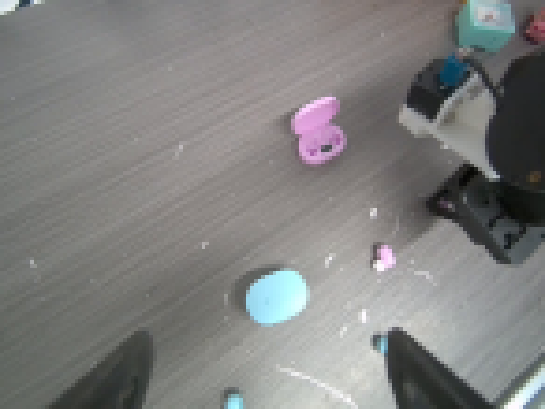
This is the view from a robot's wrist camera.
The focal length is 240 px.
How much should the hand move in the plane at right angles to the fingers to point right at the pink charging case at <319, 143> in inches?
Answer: 2.6 inches right, then 0.9 inches up
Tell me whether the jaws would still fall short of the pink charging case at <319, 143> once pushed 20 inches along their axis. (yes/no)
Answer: no
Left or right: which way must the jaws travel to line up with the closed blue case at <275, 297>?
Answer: right
